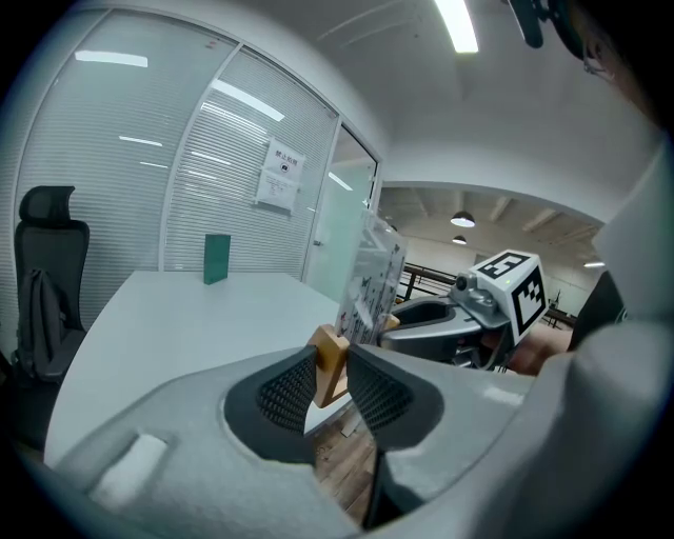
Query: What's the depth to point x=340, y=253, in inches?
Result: Close to 82.4 in.
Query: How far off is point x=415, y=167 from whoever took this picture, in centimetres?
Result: Roughly 184.2 cm from the viewpoint.
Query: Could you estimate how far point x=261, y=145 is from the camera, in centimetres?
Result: Estimated at 89.2 cm.
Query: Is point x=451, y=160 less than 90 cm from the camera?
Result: no
